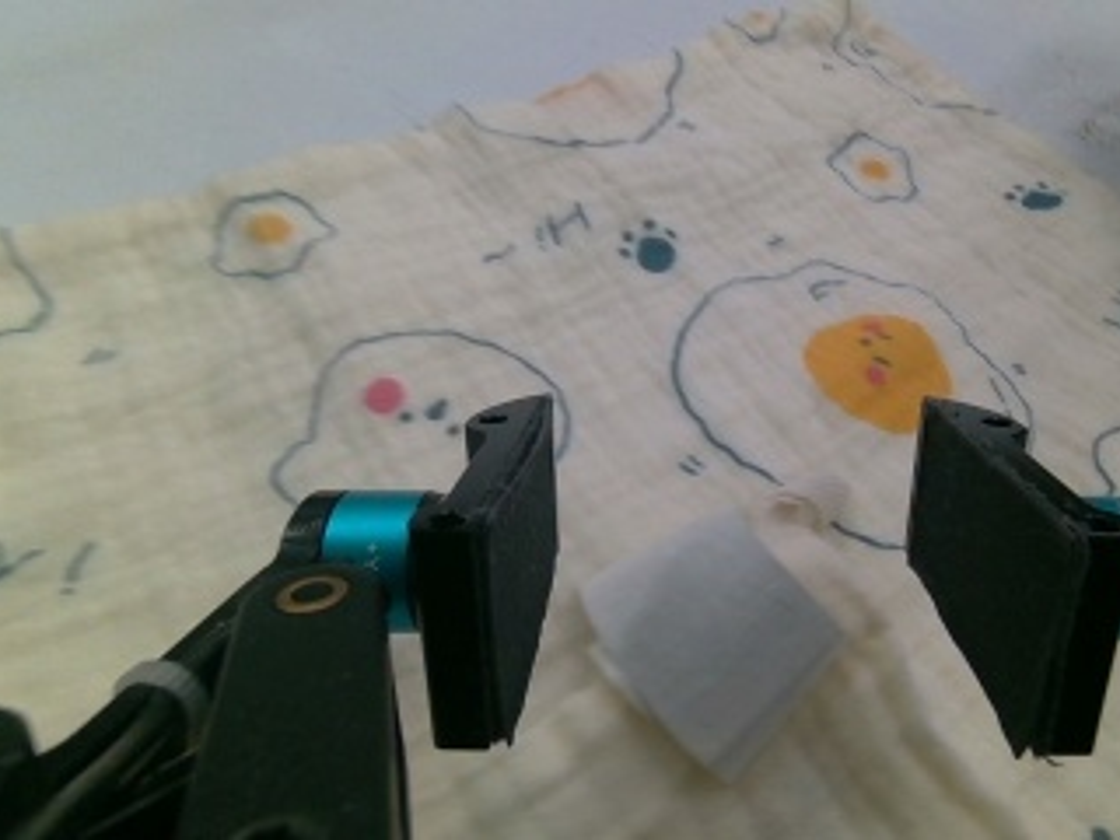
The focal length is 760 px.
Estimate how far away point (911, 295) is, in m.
0.198
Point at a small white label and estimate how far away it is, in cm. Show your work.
Location: (715, 638)
Endpoints: (638, 557), (786, 706)
Size in the image = sqrt((786 - 638)^2 + (706 - 557)^2) = 210 px
True size: about 3.8 cm
Distance = focal length * true size / size in the image = 760 * 3.8 / 210 = 13.8 cm
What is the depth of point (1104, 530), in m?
0.071
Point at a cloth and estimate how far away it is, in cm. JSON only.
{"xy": [761, 264], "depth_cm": 19.9}
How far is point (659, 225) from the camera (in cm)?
20.2
